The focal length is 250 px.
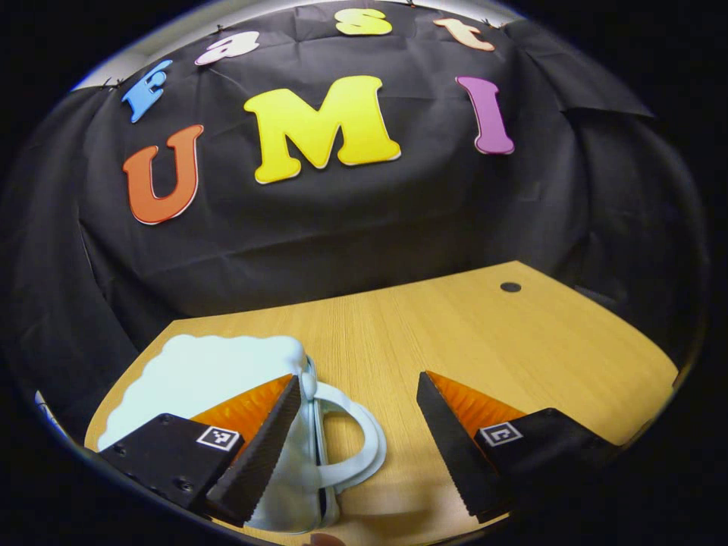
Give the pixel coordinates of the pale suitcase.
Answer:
[211,371]

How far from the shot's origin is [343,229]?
21.09 inches

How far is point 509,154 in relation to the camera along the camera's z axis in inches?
19.43

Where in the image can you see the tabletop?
(483,341)

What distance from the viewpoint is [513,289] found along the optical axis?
0.47 metres

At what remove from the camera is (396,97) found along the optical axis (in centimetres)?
43.5

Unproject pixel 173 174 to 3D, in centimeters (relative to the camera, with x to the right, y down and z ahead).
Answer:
(-50.0, -29.7, 43.2)

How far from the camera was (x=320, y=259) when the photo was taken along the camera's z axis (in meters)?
0.56

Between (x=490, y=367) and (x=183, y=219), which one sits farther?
(x=183, y=219)

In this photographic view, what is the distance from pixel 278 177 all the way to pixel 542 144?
29.92 inches

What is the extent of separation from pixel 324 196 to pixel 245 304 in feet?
1.21

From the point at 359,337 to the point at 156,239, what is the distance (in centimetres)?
61.6

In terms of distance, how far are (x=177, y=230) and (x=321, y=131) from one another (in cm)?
45.9

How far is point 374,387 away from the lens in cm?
30.0

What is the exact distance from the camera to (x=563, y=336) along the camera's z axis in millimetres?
290

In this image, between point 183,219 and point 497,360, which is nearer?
point 497,360

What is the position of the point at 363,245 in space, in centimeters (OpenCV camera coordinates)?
(-0.1, -7.3, 55.6)

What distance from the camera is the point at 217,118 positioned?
40.3 cm

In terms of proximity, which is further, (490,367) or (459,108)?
(459,108)
